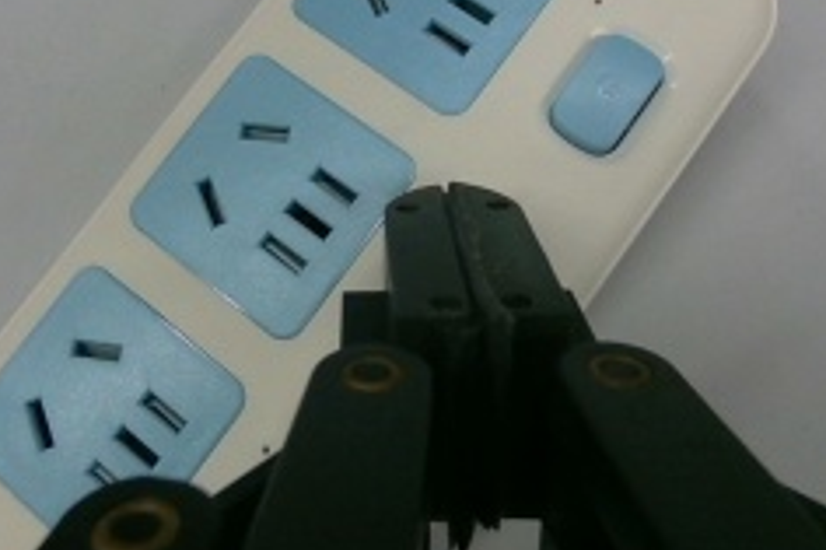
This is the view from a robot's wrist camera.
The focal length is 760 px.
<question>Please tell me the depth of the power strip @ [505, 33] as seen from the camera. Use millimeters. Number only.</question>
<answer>119</answer>
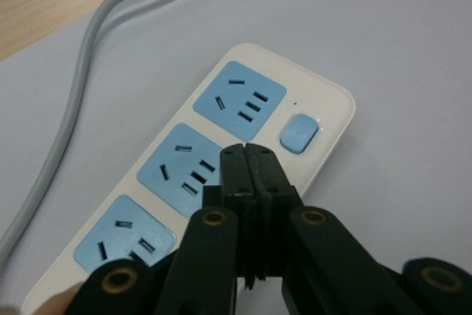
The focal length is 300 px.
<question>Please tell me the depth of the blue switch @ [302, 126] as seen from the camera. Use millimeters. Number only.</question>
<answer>135</answer>
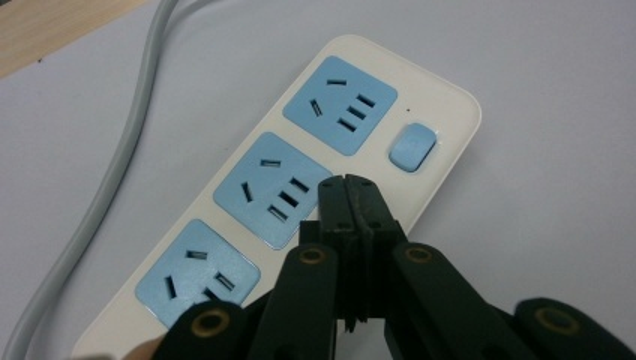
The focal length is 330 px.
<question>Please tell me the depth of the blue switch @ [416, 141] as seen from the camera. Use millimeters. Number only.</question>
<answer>118</answer>
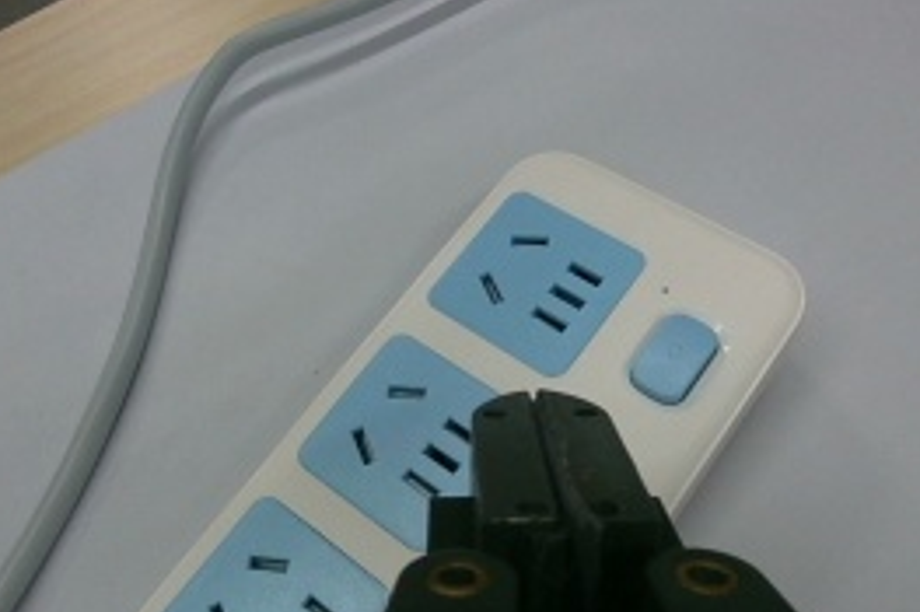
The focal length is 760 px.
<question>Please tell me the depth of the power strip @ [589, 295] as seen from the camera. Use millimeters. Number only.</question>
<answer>155</answer>
